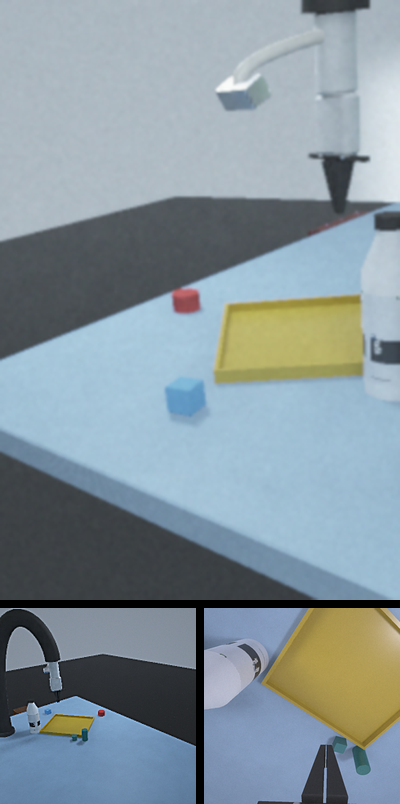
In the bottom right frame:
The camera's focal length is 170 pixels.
### State the distance between the gripper fingertips and the bottle. (in centimetres)
12.2

### distance from fingertips to the cube in centimetres?
17.7

### Relative to the gripper, how far over to the left or right is the cylinder at (361, 760) in centimetres?
right: 6.5

### To aim straight at the cylinder at (361, 760), how far up or down in the gripper's frame should the gripper travel in centimetres?
down: 13.7

### Along the gripper's pointing direction, how far is the fingertip plane from the cylinder at (361, 760) in centimetres?
11.1

